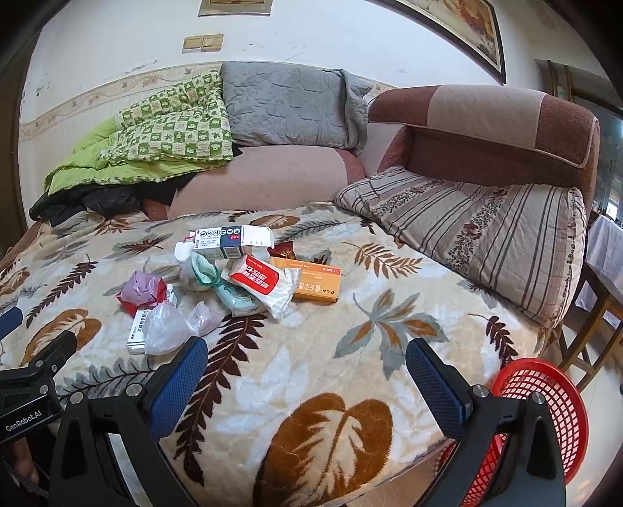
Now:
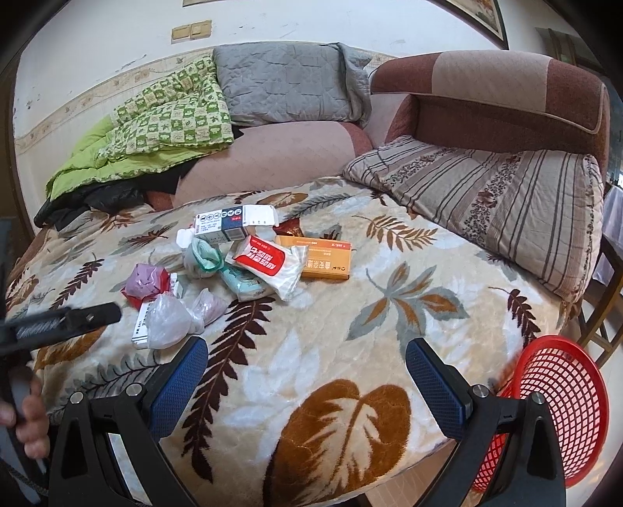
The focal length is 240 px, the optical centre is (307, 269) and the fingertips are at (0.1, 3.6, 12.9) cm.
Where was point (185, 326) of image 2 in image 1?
[182, 335]
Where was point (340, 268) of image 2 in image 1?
[329, 291]
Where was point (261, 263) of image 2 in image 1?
[256, 281]
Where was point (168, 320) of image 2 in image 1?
[168, 328]
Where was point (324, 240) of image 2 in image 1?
[315, 264]
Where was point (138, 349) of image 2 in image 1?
[132, 353]
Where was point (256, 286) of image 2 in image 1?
[249, 303]
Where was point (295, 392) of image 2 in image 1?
[285, 403]
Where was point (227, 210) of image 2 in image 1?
[226, 229]
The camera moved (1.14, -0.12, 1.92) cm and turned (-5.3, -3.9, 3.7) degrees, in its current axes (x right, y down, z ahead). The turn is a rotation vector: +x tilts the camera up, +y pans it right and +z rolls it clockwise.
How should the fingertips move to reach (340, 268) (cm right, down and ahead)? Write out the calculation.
Match in image 1: (329, 291)
Lens distortion: small
Without the rotation = (329, 291) rotated by (5.3, 3.9, -3.7) degrees = (346, 267)
Shift in x = 346 − 340 = 6 px, too small to triangulate
Estimated depth ≈ 30.6 cm
Right of the camera = (x − centre x) × depth ÷ focal length = (340 − 307) × 30.6 ÷ 240 = 4.2 cm
Down from the camera = (y − centre y) × depth ÷ focal length = (268 − 269) × 30.6 ÷ 240 = -0.1 cm
From the fingertips = (right, down, depth) − fingertips = (4.2, -0.1, 30.6) − (0.1, 3.6, 12.9) = (4.1, -3.7, 17.7) cm
Between the fingers? no
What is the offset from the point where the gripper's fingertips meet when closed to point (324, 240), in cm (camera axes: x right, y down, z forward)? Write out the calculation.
Match in image 1: (315, 264)
Lens distortion: small
Without the rotation = (315, 264) rotated by (5.3, 3.9, -3.7) degrees = (330, 241)
Shift in x = 330 − 324 = 6 px, too small to triangulate
Estimated depth ≈ 31.8 cm
Right of the camera = (x − centre x) × depth ÷ focal length = (324 − 307) × 31.8 ÷ 240 = 2.3 cm
Down from the camera = (y − centre y) × depth ÷ focal length = (240 − 269) × 31.8 ÷ 240 = -3.8 cm
From the fingertips = (right, down, depth) − fingertips = (2.3, -3.8, 31.8) − (0.1, 3.6, 12.9) = (2.2, -7.4, 18.9) cm
Between the fingers? no
